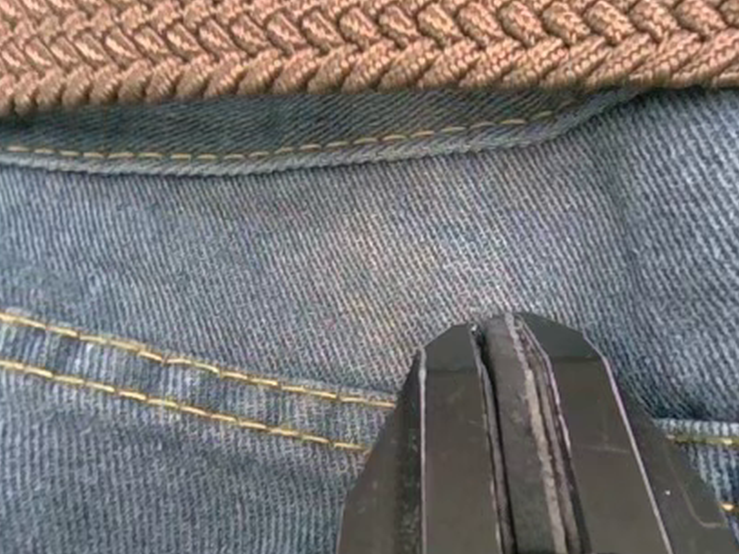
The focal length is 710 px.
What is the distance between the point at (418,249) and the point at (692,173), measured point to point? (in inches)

1.5 in

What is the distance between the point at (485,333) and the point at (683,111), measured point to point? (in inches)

1.5 in

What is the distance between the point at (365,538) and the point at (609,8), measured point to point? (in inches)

2.5 in

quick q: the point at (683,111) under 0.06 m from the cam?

no

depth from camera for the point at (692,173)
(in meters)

0.084 m

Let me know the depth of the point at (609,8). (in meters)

0.081 m

